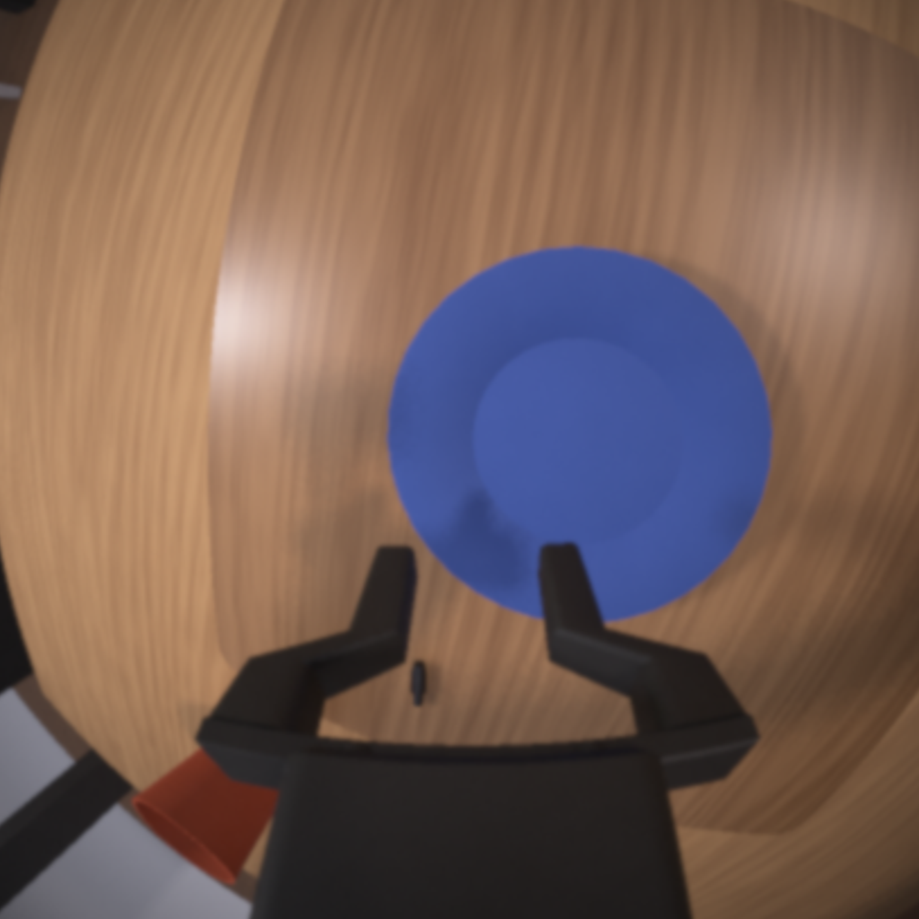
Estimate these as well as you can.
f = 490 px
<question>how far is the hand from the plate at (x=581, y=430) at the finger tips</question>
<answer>About 8.1 centimeters.</answer>
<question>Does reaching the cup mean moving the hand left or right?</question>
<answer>My answer: left.</answer>
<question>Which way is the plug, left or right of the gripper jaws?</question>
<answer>I'm going with left.</answer>
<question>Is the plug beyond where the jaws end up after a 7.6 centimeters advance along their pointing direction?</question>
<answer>No.</answer>
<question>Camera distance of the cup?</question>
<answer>Approximately 19.9 centimeters.</answer>
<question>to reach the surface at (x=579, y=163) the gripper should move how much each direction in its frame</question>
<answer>I'd say 3.7 centimeters right, 9.6 centimeters up and 10.0 centimeters forward.</answer>
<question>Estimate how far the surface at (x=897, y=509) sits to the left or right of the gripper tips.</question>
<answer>Roughly 17.9 centimeters right for the surface at (x=897, y=509).</answer>
